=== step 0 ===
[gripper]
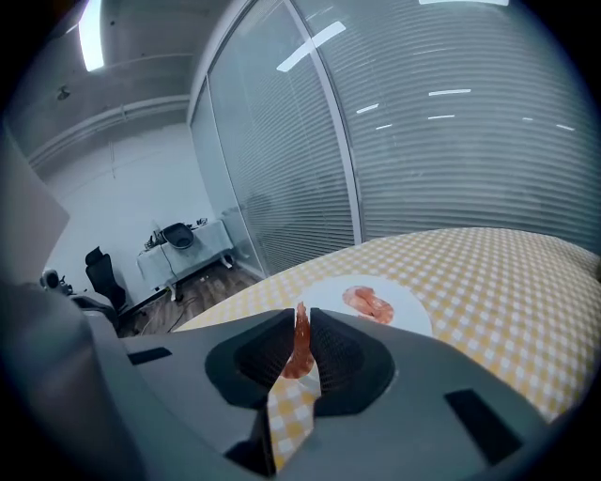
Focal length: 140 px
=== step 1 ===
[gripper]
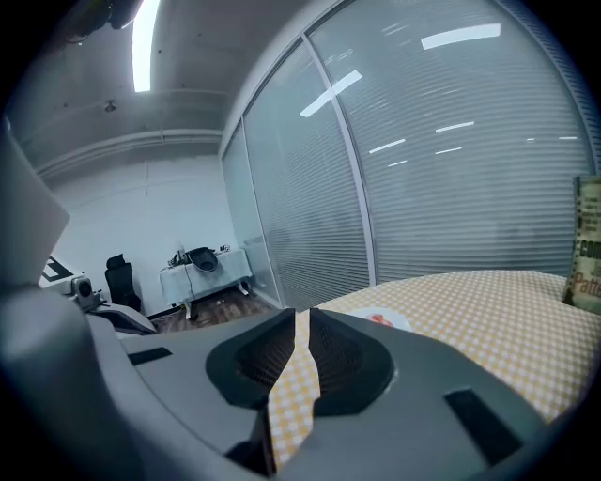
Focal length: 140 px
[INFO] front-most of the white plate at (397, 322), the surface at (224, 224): The white plate at (397, 322).
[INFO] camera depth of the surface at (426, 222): 45.3cm.
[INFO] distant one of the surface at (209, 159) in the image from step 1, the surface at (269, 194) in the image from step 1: The surface at (209, 159) in the image from step 1.
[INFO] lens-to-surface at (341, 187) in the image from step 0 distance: 54.6cm.
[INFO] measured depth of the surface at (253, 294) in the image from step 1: 215.4cm.
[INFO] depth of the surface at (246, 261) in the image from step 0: 183.3cm.
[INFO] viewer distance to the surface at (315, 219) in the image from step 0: 71.0cm.
